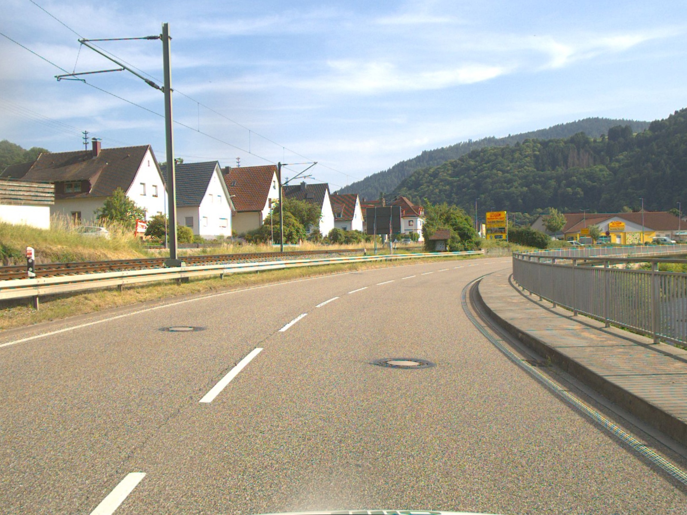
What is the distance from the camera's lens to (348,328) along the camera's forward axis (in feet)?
44.8

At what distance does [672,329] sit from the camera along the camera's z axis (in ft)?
31.7

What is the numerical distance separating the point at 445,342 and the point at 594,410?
4.97 m

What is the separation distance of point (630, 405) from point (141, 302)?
12.9m

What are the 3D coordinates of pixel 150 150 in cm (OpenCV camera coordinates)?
(-1979, -1040, 7097)

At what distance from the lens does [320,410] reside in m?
6.61

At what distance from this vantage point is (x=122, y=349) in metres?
10.1

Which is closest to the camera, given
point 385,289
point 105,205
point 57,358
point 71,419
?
point 71,419

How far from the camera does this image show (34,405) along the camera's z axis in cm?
647

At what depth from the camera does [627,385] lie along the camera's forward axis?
23.7 ft

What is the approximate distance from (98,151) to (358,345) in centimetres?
6694

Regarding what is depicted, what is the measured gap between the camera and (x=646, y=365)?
802 centimetres

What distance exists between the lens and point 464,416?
6.40 meters

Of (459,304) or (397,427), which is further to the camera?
(459,304)

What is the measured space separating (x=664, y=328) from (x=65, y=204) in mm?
67367

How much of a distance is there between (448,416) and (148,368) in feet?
13.2

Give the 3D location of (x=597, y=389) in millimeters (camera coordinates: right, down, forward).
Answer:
(2896, 1439, 7904)

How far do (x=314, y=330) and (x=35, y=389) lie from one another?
651 cm

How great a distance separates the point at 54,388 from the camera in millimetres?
7167

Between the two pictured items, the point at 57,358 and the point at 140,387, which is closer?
the point at 140,387

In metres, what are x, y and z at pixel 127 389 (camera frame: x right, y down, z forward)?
(-2.25, 1.31, 7.25)

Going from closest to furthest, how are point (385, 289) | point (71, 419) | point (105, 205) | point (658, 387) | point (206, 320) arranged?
point (71, 419), point (658, 387), point (206, 320), point (385, 289), point (105, 205)

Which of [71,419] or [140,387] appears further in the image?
[140,387]
